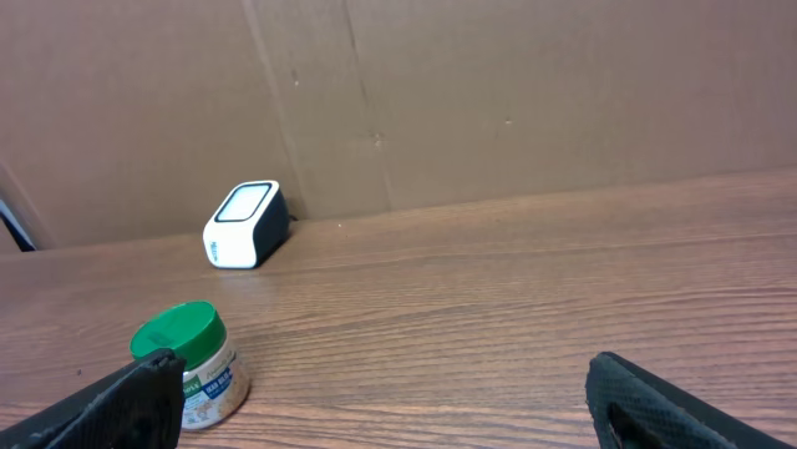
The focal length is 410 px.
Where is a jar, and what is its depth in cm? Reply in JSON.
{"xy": [187, 329], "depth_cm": 31.3}
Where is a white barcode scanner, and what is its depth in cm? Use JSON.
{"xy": [244, 232], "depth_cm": 55.2}
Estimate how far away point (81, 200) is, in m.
0.801
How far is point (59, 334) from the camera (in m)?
0.513
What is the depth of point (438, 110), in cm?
58.0
